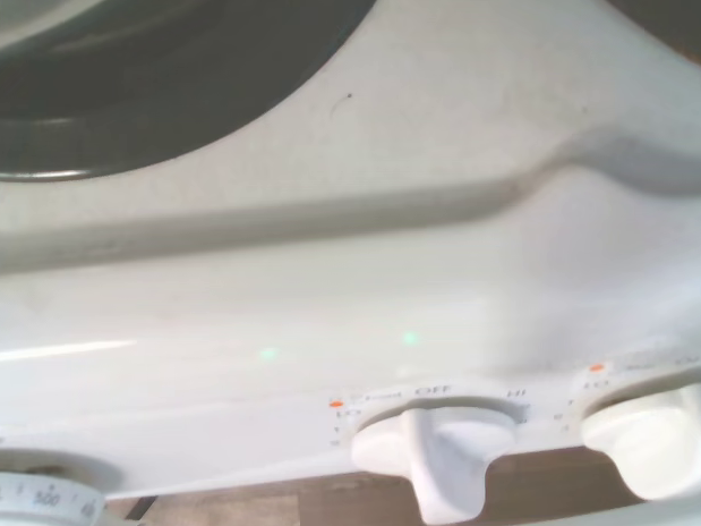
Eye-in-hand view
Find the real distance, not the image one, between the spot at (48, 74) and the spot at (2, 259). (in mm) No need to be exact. 44
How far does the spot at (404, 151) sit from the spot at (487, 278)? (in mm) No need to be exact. 37
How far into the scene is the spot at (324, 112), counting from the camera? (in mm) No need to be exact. 164
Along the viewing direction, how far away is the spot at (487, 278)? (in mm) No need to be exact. 151
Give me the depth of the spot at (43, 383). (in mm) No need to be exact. 158
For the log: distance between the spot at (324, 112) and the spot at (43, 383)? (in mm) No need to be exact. 90
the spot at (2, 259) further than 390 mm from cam no
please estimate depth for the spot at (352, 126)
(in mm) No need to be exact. 163
